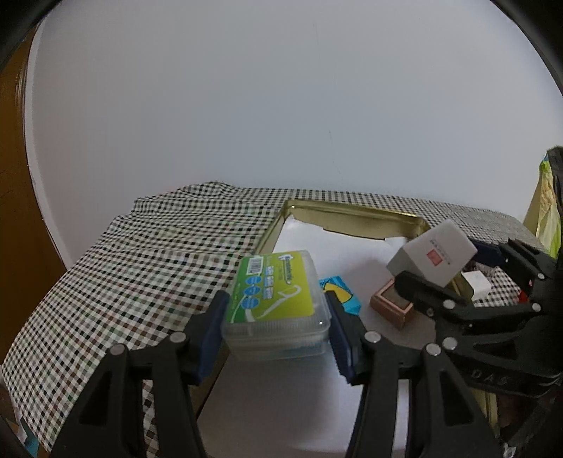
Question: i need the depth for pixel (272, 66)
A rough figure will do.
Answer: In this image, the depth of pixel (272, 66) is roughly 0.31 m.

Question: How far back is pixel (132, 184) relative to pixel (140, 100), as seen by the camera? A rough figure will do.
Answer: The difference in camera distance, pixel (132, 184) minus pixel (140, 100), is 0.13 m.

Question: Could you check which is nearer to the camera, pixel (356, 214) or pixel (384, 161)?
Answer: Between pixel (356, 214) and pixel (384, 161), the one that comes first in depth is pixel (356, 214).

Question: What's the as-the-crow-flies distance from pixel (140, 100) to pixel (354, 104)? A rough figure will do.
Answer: Between pixel (140, 100) and pixel (354, 104), the distance is 0.47 m.

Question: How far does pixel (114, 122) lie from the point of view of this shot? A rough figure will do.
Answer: Measured from the camera, pixel (114, 122) is 0.38 m away.

